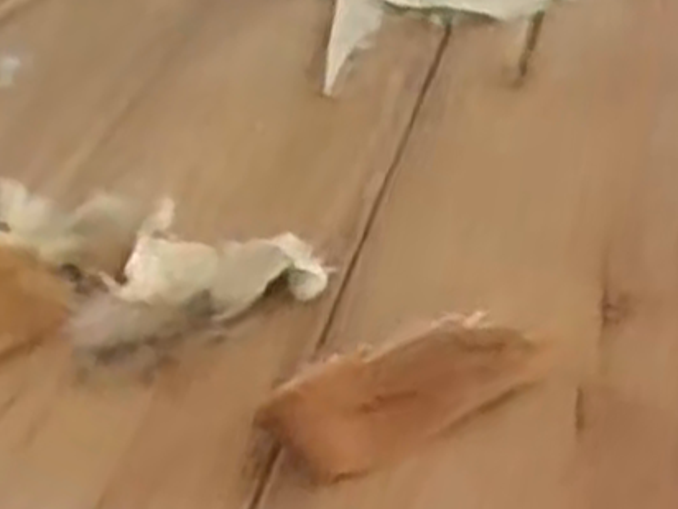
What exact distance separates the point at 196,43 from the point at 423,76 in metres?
0.18

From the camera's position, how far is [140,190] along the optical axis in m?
0.85

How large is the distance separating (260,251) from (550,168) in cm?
18.3

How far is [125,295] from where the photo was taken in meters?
0.70

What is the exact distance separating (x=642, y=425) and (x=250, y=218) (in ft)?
1.02

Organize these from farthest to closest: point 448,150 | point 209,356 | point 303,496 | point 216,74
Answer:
1. point 216,74
2. point 448,150
3. point 209,356
4. point 303,496

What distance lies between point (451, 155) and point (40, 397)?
0.904 ft

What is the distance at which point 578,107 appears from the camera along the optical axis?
80.8 centimetres

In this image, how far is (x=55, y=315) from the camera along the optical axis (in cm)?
70.7

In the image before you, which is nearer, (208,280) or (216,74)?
(208,280)

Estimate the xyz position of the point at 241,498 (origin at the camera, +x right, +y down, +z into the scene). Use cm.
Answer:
(-4.5, 11.2, 60.2)

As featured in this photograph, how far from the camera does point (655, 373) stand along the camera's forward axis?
0.61 m

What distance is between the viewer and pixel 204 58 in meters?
0.91

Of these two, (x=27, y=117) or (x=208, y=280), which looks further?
(x=27, y=117)

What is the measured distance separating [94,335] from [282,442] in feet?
0.46

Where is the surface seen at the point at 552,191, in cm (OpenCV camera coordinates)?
(12.2, -3.6, 73.5)

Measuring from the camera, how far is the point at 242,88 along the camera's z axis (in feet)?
2.88

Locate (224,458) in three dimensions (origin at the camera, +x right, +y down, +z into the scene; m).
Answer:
(-0.054, 0.096, 0.619)

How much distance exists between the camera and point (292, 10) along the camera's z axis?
0.96m

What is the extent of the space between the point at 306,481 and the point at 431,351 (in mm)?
87

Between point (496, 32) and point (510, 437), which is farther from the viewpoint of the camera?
point (496, 32)

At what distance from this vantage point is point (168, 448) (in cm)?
62.3

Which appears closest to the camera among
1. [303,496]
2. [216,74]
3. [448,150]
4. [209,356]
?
[303,496]
